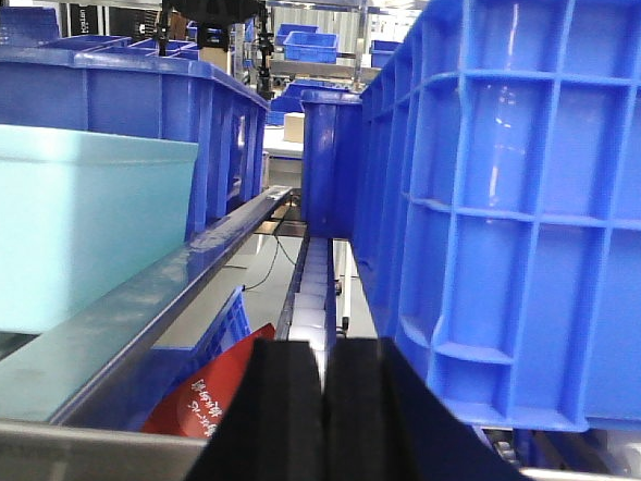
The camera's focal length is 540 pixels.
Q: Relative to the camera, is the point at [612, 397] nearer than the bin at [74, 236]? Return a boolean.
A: True
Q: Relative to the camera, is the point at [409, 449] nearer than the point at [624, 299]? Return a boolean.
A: True
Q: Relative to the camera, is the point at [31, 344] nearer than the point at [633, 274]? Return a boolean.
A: False
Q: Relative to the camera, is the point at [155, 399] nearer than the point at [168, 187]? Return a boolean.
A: True
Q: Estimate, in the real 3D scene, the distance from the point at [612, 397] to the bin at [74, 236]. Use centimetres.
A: 26.1
